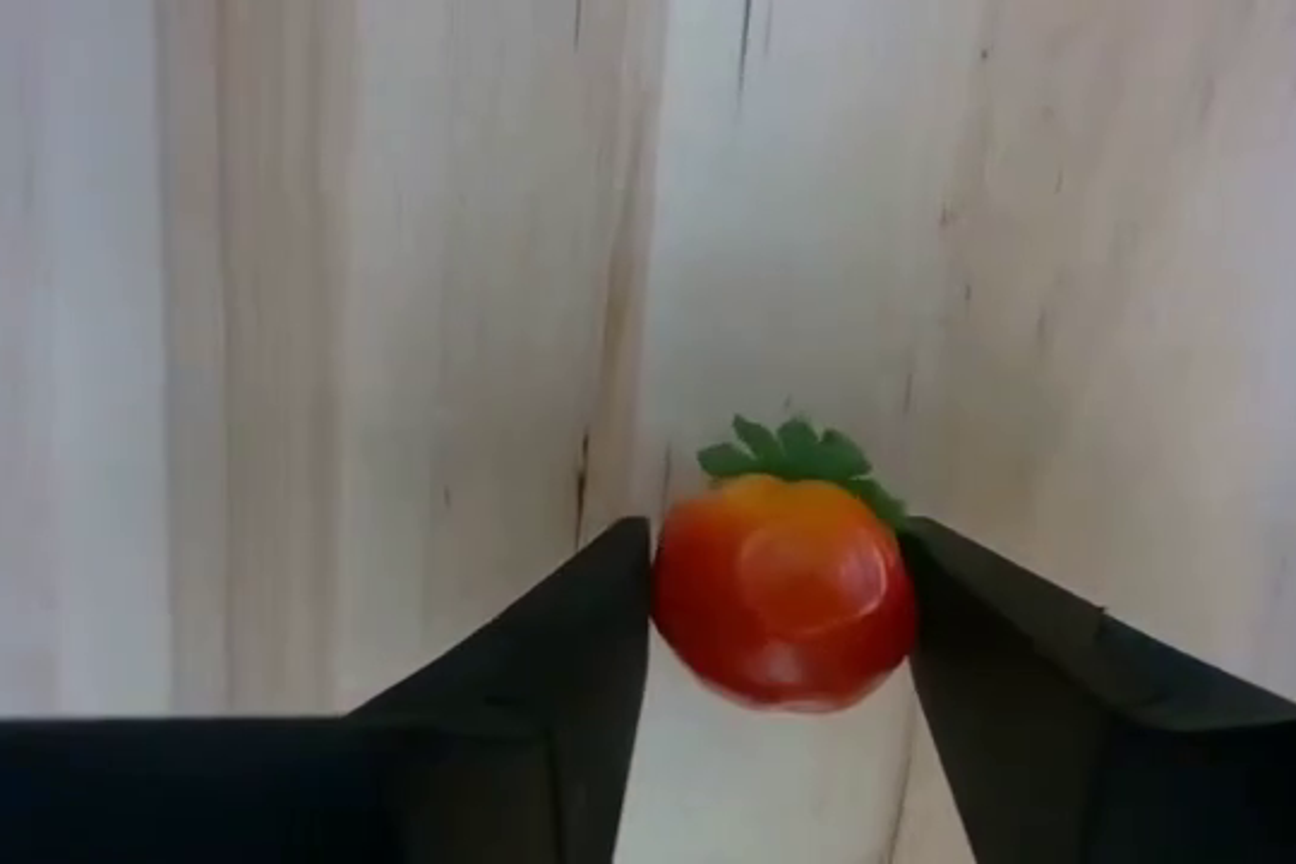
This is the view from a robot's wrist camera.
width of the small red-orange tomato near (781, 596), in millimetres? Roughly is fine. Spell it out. Thirty millimetres.
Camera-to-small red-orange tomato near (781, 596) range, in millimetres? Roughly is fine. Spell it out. Eighty-six millimetres.
